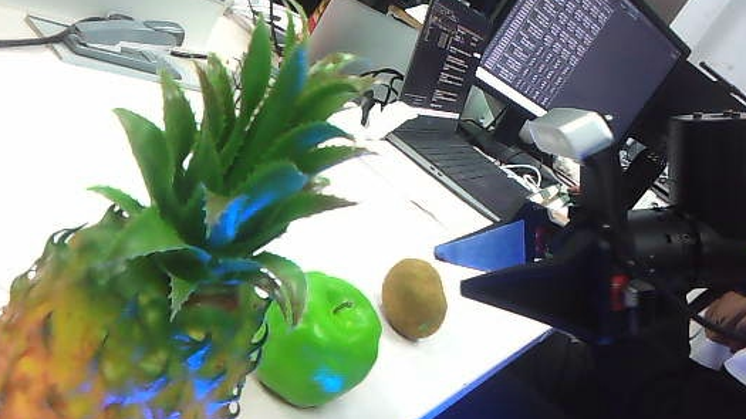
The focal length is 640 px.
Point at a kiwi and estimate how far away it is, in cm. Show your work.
Location: (415, 298)
Edges: (413, 259), (413, 341)
Span in the image = 341 - 259 = 82 px
Real span: about 7.0 cm
Depth = focal length * real span / span in the image = 640 * 7.0 / 82 = 54.6 cm
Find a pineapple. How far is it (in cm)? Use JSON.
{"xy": [100, 371], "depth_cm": 21.3}
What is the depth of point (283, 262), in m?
0.23
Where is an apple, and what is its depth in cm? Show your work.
Location: (321, 338)
Edges: (288, 402), (348, 282)
Span in the image = sqrt((348 - 288)^2 + (402 - 282)^2) = 134 px
Real span: about 8.2 cm
Depth = focal length * real span / span in the image = 640 * 8.2 / 134 = 39.2 cm
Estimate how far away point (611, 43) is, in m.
1.47
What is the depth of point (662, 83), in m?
1.61
